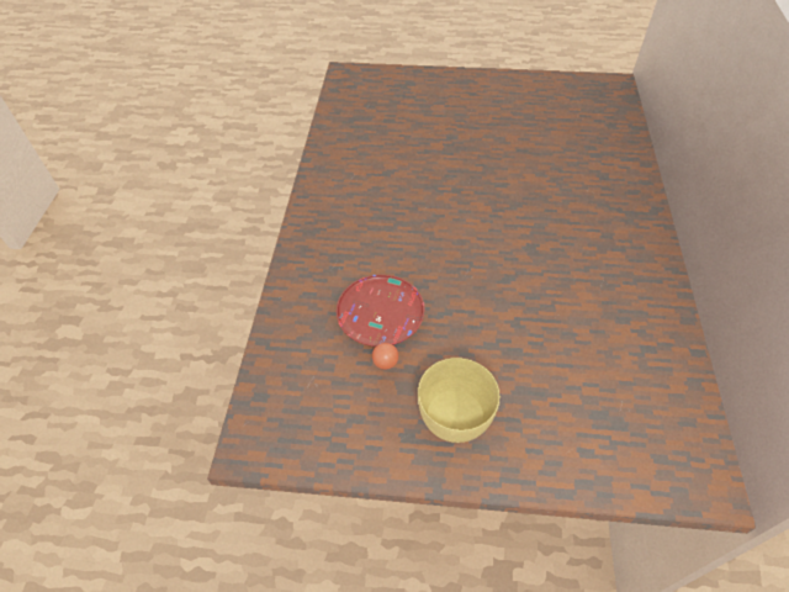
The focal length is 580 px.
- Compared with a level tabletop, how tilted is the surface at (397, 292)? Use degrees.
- 2°
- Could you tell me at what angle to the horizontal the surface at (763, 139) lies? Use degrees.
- 90°
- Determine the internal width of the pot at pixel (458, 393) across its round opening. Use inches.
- 4.6 in
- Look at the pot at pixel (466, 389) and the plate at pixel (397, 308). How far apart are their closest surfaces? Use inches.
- 4.0 in
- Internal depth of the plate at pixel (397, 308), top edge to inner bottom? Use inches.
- 0.3 in
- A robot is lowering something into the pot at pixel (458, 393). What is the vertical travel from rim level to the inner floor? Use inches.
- 2.9 in
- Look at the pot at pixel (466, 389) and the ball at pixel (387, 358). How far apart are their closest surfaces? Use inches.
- 2.8 in
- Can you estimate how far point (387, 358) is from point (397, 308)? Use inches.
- 5.0 in
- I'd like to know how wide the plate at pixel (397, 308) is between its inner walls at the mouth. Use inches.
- 5.9 in
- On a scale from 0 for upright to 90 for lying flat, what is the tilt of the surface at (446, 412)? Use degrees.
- 90°
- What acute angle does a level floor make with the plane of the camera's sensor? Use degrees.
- 37°
